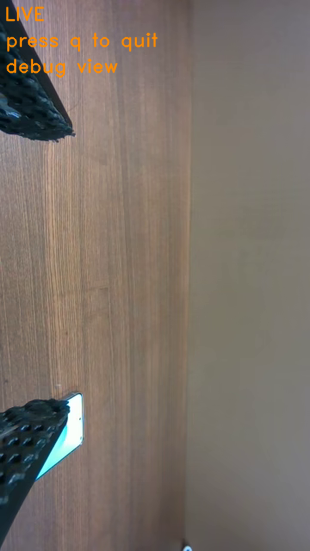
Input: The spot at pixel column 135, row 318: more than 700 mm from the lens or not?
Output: No
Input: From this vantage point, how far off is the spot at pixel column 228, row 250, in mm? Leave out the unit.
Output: 589
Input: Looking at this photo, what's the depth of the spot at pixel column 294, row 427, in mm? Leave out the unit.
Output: 554
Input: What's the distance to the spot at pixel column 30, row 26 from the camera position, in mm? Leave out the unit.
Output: 266
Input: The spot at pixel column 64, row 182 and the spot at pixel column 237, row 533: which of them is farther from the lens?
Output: spot at pixel column 237, row 533
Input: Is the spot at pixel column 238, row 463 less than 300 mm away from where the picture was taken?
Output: No
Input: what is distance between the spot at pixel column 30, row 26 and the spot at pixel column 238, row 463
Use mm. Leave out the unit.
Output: 817
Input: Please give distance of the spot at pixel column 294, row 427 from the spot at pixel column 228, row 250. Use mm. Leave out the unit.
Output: 380
